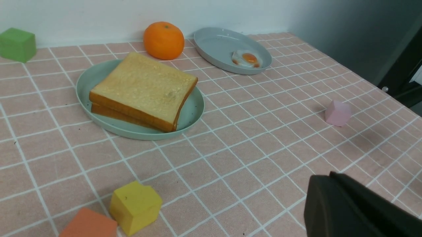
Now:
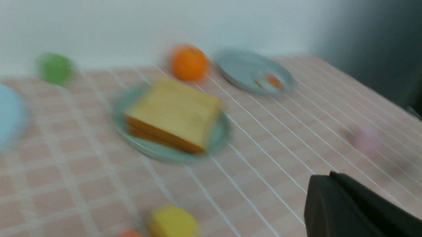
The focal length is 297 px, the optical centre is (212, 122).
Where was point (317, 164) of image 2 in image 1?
[290, 139]
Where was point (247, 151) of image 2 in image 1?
[220, 128]
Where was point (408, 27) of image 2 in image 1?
out of view
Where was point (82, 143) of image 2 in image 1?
[41, 120]
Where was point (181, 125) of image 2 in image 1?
[149, 101]
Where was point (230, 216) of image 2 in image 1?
[200, 193]
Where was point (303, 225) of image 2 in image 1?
[275, 199]
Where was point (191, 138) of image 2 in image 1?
[160, 114]
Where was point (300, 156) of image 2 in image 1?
[274, 133]
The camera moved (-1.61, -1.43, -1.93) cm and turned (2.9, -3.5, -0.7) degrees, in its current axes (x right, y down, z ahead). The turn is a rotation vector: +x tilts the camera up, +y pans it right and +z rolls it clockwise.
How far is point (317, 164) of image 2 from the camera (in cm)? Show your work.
Match in image 1: (290, 139)
Lens distortion: small
Without the rotation = (290, 139) rotated by (-2.9, 3.5, 0.7) degrees = (310, 156)
Parallax in y = 156 - 164 = -8 px, too small to triangulate
Depth by eye ≈ 52.4 cm
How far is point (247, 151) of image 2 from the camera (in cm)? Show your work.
Match in image 1: (220, 128)
Lens distortion: small
Without the rotation = (220, 128) rotated by (-2.9, 3.5, 0.7) degrees = (238, 143)
Parallax in x = 238 - 247 = -9 px, too small to triangulate
Depth by eye ≈ 50.4 cm
